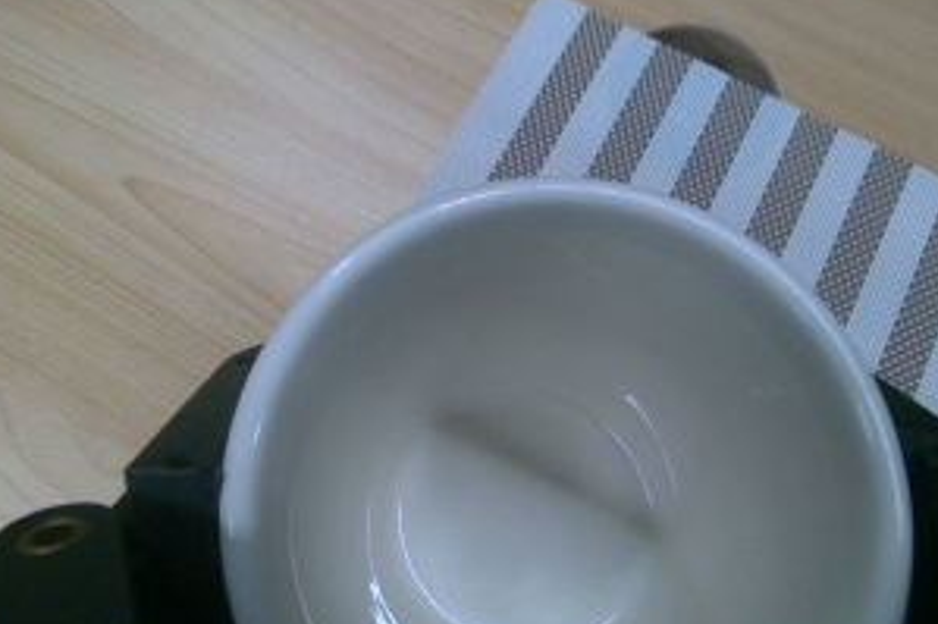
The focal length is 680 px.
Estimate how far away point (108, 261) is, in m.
0.18
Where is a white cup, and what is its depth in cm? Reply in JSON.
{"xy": [563, 500], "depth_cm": 9.2}
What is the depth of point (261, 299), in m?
0.17
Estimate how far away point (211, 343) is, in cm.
17.2
